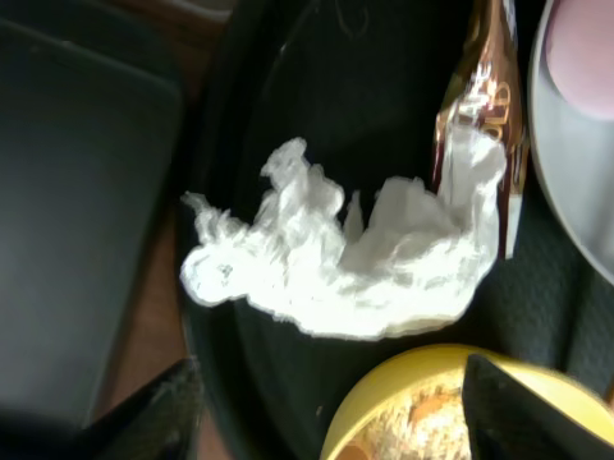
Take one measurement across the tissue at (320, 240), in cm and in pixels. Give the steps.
Actual span ≈ 10.6 cm
Opposite edges: (191, 252), (498, 225)
Apparent span = sqrt((498 - 191)^2 + (252 - 225)^2) = 308 px
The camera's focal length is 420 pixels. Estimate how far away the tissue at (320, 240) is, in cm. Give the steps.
Depth = focal length * actual span / apparent span = 420 * 10.6 / 308 = 14.5 cm
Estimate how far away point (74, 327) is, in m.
0.167
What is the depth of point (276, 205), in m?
0.138
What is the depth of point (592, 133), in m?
0.173
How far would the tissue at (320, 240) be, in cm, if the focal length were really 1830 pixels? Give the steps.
Depth = focal length * actual span / apparent span = 1830 * 10.6 / 308 = 63.0 cm
